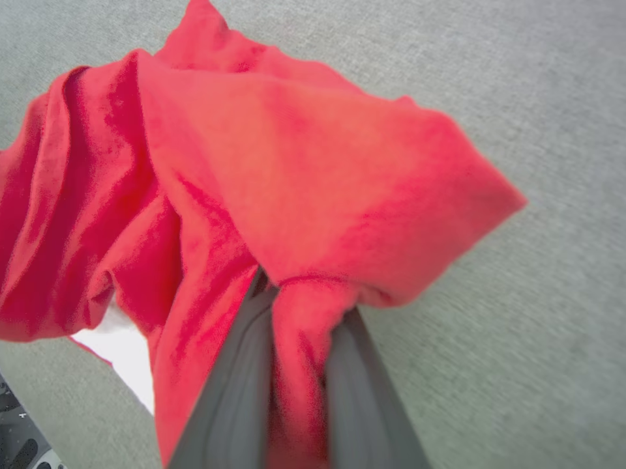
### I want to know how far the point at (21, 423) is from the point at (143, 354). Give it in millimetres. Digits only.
457

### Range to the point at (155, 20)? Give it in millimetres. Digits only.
205

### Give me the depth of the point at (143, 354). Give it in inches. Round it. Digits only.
5

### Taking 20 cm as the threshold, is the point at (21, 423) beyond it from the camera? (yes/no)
Yes.

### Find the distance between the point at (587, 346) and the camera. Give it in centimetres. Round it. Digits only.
12

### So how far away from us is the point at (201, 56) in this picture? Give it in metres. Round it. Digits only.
0.14

